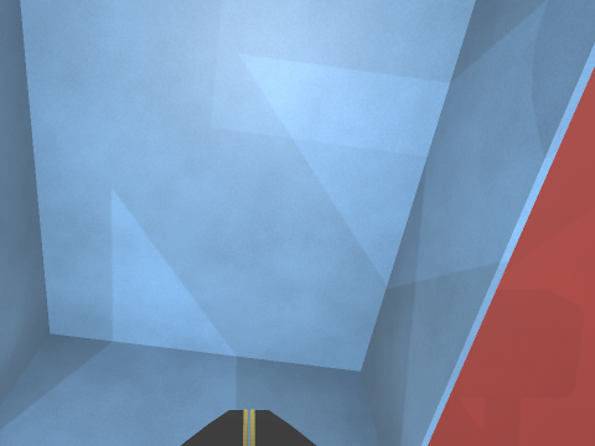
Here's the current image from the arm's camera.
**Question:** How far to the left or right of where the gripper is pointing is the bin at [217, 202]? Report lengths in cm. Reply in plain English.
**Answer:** The sideways correction needed to align the end effector with the bin at [217, 202] is 1.4 centimeters left.

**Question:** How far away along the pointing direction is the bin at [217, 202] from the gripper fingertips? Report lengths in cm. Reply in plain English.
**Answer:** Along the gripper's pointing direction, the bin at [217, 202] lies ahead of the fingertips by 10.4 centimeters.

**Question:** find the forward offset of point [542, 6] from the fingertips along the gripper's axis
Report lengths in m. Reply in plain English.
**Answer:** Along where the gripper points, the separation between its tips and point [542, 6] is 0.052 meters.

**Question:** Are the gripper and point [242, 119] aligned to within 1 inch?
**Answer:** no

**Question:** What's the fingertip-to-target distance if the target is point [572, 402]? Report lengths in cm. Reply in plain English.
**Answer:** The distance from the fingertips to point [572, 402] is 22.7 centimeters.

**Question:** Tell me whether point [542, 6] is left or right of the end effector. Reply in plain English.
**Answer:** To center on point [542, 6], the arm must translate right.

